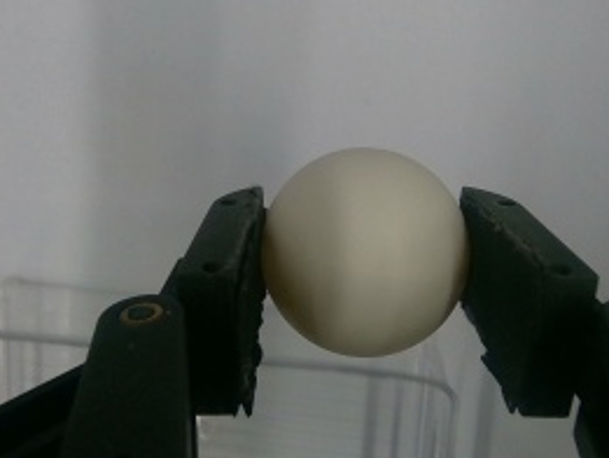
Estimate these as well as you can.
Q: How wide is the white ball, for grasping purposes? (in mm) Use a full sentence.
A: A gripper closing on the white ball needs an opening of about 33 millimeters.
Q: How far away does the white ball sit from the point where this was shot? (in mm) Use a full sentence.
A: The z-distance from the camera to the white ball is 77 millimeters.
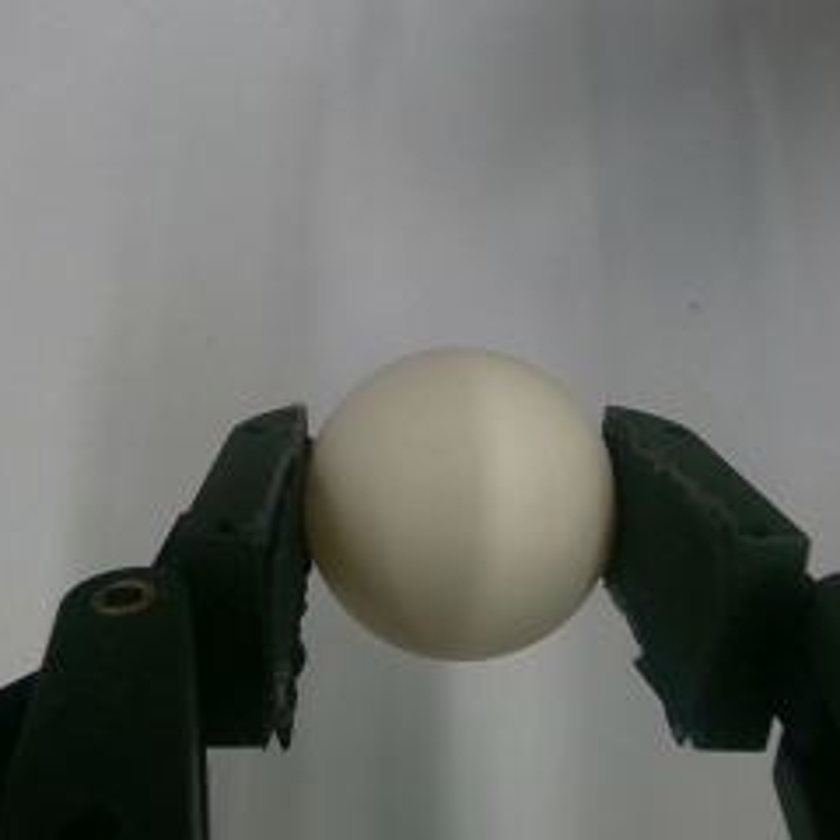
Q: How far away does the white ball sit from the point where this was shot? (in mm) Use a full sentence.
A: The z-distance from the camera to the white ball is 76 millimeters.
